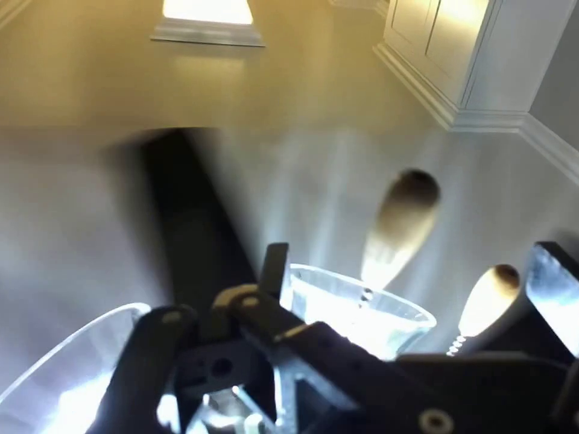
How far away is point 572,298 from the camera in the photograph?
12.7cm

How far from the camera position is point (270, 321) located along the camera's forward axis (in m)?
0.11

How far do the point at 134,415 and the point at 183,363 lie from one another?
21mm

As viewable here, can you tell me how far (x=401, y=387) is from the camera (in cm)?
7.6

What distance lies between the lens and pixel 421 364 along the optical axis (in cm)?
9.3

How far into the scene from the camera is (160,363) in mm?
95

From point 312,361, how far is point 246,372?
37 mm

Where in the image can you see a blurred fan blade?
(189, 211)

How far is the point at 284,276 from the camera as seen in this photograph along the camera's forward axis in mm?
136

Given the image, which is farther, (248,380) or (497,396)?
(248,380)

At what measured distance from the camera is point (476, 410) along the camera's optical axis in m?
0.08

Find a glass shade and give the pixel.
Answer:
(56, 379)

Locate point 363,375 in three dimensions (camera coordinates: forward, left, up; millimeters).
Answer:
(82, -14, -30)

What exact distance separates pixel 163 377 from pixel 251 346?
0.95 inches

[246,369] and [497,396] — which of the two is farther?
[246,369]

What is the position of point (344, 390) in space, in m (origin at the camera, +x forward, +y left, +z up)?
(0.079, -0.010, -0.031)

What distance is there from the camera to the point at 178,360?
0.10m
